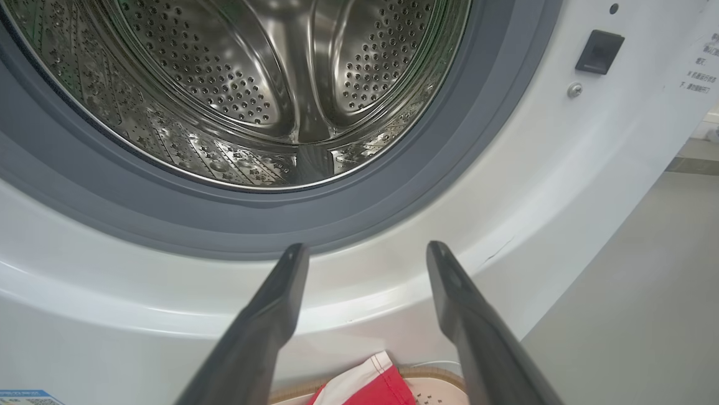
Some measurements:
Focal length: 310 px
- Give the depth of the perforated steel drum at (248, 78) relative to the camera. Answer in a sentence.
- The distance between the lens and the perforated steel drum at (248, 78) is 0.481 m.
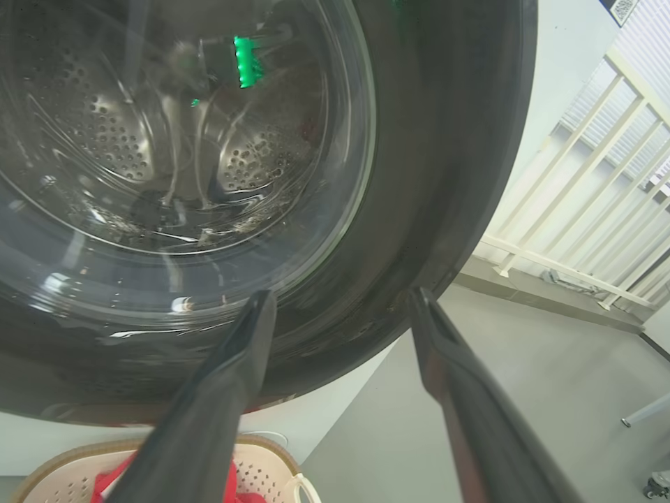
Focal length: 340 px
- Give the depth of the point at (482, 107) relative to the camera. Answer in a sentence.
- The distance between the lens and the point at (482, 107) is 0.204 m.
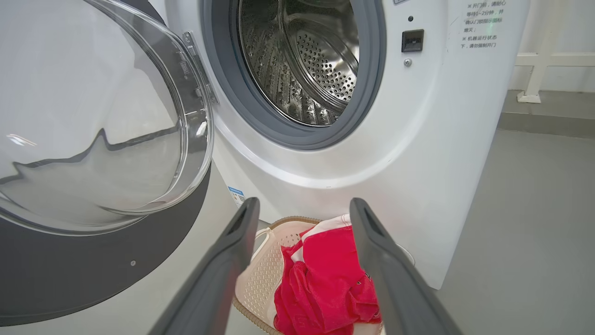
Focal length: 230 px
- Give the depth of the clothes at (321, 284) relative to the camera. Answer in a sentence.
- The distance between the lens and the clothes at (321, 284) is 0.414 m.
